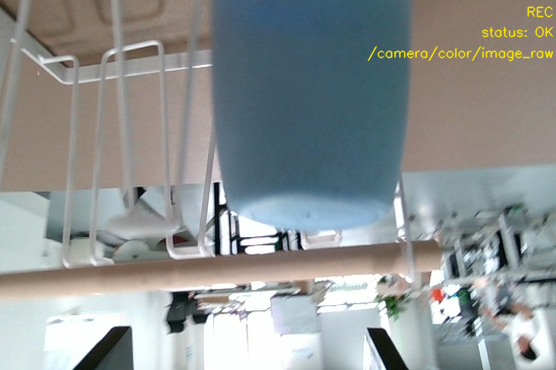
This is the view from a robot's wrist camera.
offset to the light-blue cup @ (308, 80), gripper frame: 2.1 cm right, 10.0 cm up, 2.6 cm back
